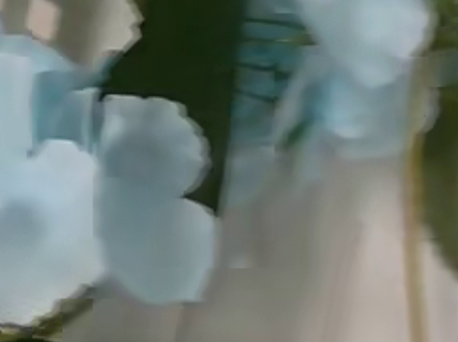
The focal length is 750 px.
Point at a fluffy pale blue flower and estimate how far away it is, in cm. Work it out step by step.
Location: (150, 239)
Opposite edges: (157, 99), (157, 303)
Size in the image = 303 − 99 = 204 px
Real size ≈ 5.2 cm
Distance = focal length × real size / size in the image = 750 × 5.2 / 204 = 19.1 cm
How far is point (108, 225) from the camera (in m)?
0.177
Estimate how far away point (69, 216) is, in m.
0.170
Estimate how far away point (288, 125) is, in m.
0.248
